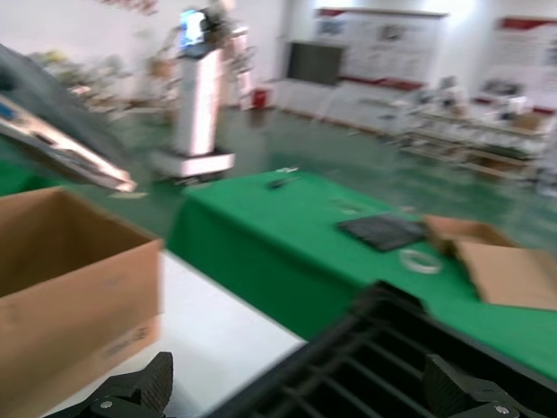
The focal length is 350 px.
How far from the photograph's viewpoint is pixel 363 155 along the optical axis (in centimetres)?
562.0

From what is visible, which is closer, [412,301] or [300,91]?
[412,301]

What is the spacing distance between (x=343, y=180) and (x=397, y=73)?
3.74 m

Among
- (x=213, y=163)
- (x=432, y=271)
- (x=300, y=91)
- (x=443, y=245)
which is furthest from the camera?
(x=300, y=91)

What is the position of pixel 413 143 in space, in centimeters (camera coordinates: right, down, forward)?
(242.9, -117.5, 634.6)

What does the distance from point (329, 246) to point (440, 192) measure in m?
4.02

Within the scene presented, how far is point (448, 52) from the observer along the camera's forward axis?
6.29 metres

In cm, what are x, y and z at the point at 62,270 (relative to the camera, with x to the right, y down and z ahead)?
(-36.9, 10.5, 59.3)

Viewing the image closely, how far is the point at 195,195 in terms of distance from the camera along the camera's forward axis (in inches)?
42.86

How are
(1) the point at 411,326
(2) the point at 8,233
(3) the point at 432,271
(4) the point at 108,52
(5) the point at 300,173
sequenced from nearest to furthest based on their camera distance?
(1) the point at 411,326, (2) the point at 8,233, (3) the point at 432,271, (5) the point at 300,173, (4) the point at 108,52

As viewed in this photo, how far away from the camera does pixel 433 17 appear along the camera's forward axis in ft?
20.56

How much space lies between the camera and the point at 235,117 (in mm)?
6759

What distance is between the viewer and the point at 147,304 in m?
0.46

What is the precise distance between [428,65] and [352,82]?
1.46m

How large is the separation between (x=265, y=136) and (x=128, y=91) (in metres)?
2.36

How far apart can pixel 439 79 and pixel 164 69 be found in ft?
15.84

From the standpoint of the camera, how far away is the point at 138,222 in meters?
2.37

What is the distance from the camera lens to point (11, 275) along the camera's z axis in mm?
525

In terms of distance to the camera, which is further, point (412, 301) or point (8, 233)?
point (8, 233)

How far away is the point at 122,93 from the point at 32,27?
1401 millimetres

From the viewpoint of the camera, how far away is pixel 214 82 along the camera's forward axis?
3022 millimetres

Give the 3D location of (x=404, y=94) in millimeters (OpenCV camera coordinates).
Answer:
(2408, -2194, 6737)

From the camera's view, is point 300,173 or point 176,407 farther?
point 300,173
